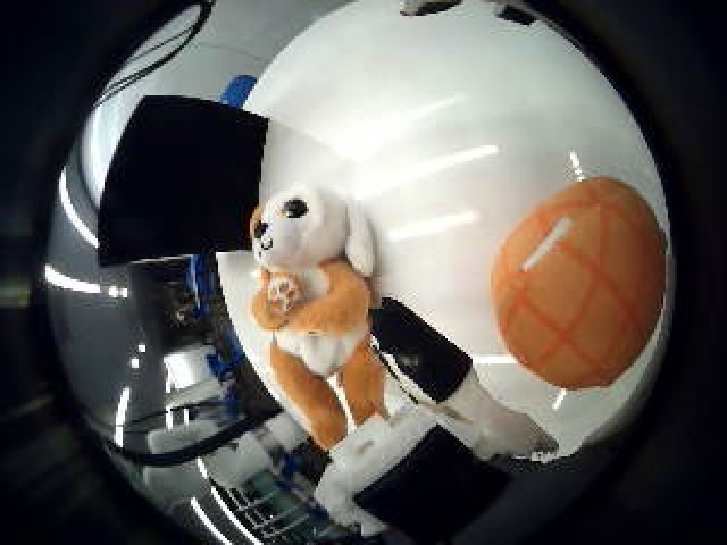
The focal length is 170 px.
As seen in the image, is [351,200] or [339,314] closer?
[339,314]

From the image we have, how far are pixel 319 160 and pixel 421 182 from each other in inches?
4.80

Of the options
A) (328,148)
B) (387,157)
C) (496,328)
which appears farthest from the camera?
(328,148)

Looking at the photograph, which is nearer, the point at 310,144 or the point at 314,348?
the point at 314,348

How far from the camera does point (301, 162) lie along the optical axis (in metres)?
0.188

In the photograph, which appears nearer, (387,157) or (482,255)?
(482,255)

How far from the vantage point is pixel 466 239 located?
98 mm

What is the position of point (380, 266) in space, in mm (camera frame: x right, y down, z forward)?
(17, -1, 137)

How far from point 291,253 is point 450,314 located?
114mm

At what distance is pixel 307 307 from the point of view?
0.341 feet

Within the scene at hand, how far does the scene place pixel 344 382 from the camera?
11.2 centimetres

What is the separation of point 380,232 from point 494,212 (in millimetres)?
83

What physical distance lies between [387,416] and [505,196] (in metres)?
0.171

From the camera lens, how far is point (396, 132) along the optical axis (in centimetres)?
11.6

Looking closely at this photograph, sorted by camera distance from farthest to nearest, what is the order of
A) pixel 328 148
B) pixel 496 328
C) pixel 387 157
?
pixel 328 148, pixel 387 157, pixel 496 328

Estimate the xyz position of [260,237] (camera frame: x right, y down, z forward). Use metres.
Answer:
(-0.061, -0.019, 0.095)

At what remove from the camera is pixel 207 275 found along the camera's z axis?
7.291ft

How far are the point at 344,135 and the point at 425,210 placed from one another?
0.119 metres

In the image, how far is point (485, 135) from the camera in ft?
0.258

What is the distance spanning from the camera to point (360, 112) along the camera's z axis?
132mm

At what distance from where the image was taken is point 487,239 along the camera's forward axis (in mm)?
90

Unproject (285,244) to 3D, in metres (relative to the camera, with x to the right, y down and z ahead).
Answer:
(-0.045, -0.015, 0.097)

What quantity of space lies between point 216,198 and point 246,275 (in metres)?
0.178
